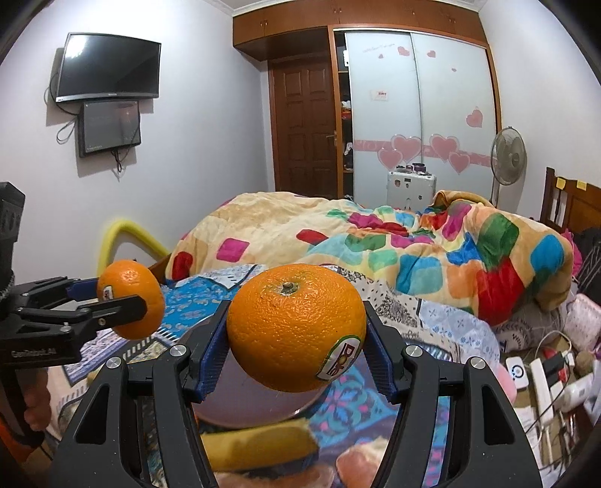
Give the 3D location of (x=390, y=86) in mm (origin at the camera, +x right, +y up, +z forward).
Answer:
(820, 1381, 1496)

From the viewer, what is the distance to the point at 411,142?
5.339ft

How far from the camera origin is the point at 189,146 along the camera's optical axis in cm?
151.8

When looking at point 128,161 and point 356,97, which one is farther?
point 356,97

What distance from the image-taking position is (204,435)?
0.135 m

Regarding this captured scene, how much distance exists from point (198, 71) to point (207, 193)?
43.27 inches

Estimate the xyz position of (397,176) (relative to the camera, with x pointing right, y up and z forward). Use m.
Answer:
(0.750, 0.522, 1.498)

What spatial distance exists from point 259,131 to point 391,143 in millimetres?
1552

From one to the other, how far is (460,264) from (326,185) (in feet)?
7.392

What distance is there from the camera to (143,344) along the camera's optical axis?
0.882 feet

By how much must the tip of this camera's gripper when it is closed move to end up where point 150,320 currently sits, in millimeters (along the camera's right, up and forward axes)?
(-108, -17, 16)

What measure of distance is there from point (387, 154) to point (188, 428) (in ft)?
6.843

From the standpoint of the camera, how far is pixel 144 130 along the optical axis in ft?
3.599

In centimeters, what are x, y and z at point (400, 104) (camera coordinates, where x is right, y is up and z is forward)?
(90.5, 122.0, 152.9)

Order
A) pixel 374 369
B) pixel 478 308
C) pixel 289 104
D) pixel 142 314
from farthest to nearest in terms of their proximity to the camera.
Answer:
pixel 289 104 > pixel 478 308 > pixel 142 314 > pixel 374 369

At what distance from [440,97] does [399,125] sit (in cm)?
49.7

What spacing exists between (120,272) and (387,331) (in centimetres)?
17.6

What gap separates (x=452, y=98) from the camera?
130.5cm

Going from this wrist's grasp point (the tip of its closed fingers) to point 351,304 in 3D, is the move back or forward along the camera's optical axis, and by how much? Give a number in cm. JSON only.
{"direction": "back", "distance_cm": 4.4}

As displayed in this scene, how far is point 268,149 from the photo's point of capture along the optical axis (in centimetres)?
268.9

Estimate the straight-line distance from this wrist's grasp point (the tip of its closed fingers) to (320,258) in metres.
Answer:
0.384

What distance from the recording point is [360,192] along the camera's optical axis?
1.964 metres

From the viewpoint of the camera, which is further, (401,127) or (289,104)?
(289,104)

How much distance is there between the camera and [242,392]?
20.6 cm

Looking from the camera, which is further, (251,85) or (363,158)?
(251,85)

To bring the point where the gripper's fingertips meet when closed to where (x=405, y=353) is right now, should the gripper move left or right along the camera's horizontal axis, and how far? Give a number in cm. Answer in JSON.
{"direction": "right", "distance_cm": 3.8}

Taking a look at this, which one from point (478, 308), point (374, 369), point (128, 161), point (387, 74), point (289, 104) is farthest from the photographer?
point (289, 104)
